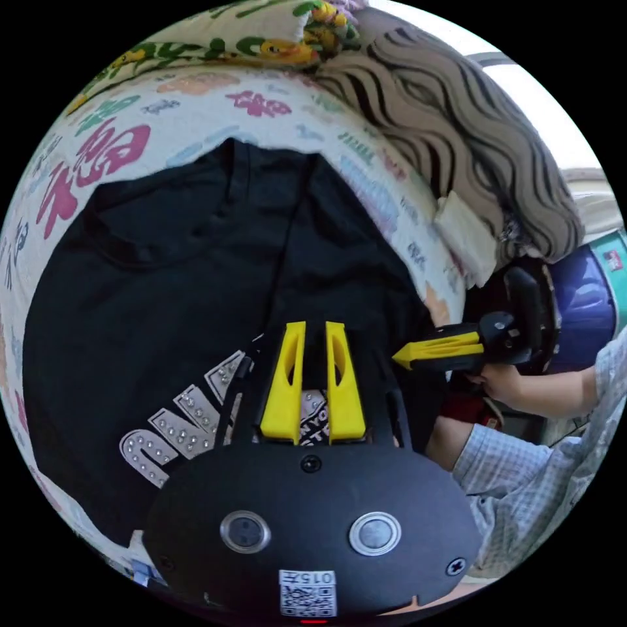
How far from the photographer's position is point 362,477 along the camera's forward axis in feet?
0.14

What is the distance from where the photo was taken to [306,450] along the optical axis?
0.05 metres

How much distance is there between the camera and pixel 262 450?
0.159 feet

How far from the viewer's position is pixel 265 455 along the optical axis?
4.7cm

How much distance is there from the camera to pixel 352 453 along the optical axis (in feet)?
0.16

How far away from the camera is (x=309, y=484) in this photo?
4.0 centimetres

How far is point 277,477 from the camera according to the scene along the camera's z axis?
4.1cm

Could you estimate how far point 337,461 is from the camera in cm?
4.6

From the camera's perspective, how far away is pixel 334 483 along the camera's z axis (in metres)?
0.04
